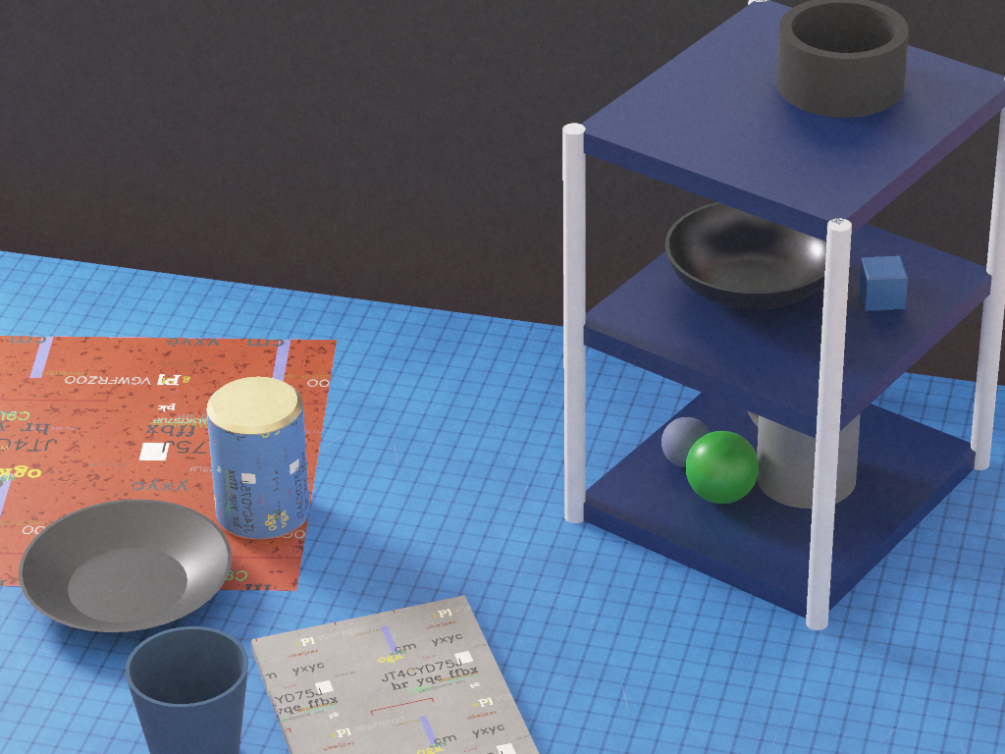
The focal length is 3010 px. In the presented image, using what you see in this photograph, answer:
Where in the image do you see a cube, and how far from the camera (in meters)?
(883, 283), 2.255 meters

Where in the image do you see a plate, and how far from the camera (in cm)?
(125, 565), 232.3 cm

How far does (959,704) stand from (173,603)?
59.3 cm

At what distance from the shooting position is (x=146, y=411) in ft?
8.190

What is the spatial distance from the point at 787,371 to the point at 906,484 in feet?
0.705

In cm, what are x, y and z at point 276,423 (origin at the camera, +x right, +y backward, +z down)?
(-17.2, -229.4, 3.5)

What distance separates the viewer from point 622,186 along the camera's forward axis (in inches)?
102.99

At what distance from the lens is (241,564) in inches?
91.71

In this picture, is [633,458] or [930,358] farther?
[930,358]

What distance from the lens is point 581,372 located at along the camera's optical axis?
2.284 m

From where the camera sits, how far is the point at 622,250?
2.654 m

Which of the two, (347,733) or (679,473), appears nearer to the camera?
(347,733)

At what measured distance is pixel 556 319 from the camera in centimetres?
271.5

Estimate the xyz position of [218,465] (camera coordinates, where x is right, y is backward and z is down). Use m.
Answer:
(-0.219, -2.324, 0.068)

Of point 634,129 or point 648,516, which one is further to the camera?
point 648,516

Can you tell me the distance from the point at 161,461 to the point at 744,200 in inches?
23.26

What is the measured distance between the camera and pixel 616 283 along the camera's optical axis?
2.675 m

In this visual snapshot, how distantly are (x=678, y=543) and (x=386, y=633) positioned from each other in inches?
9.52

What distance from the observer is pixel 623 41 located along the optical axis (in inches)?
99.78
